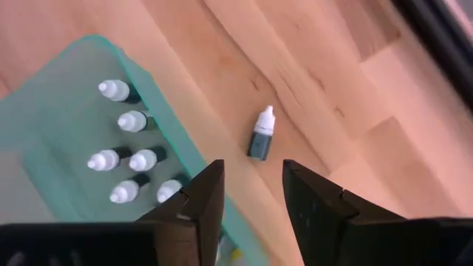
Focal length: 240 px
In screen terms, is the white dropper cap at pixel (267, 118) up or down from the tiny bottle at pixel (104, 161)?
up
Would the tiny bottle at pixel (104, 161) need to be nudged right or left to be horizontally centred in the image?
right
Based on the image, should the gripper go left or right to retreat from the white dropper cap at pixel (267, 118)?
left
